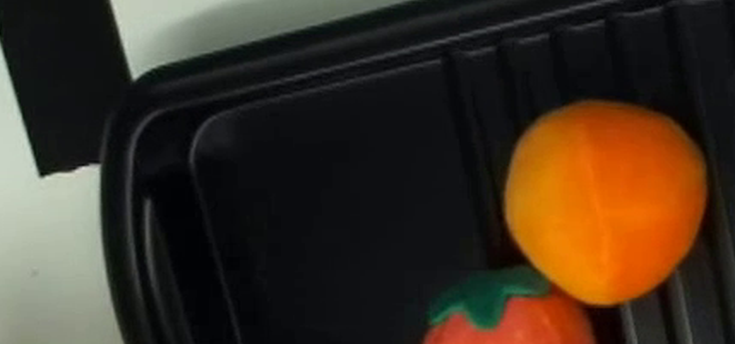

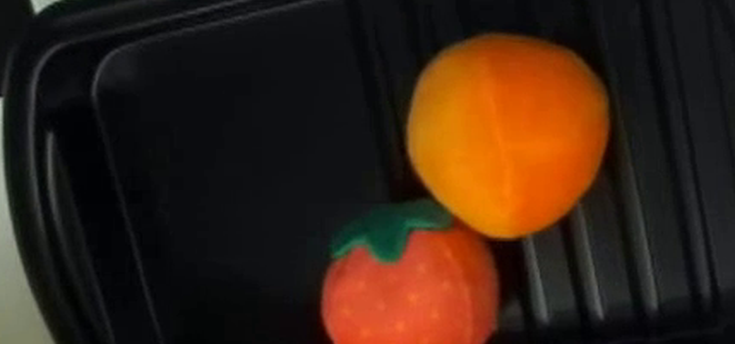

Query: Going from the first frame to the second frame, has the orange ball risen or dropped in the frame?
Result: Risen.
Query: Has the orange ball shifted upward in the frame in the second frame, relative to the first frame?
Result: Yes.
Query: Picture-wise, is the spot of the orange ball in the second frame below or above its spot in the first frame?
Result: Above.
